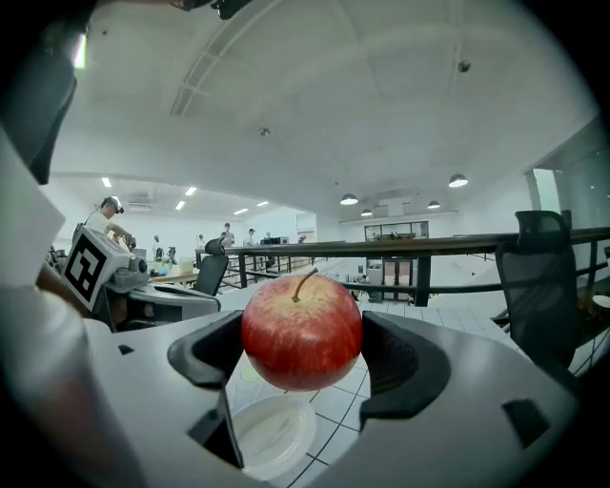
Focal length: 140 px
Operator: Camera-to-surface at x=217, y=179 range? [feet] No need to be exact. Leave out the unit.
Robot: 8
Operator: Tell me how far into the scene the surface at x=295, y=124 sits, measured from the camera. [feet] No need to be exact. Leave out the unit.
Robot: 8
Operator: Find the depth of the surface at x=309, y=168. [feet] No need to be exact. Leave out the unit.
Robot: 13
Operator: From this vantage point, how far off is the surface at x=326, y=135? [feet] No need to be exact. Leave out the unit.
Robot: 9
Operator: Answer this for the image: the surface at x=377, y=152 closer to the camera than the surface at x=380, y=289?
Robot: no
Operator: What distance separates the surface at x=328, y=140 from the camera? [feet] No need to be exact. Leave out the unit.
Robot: 10
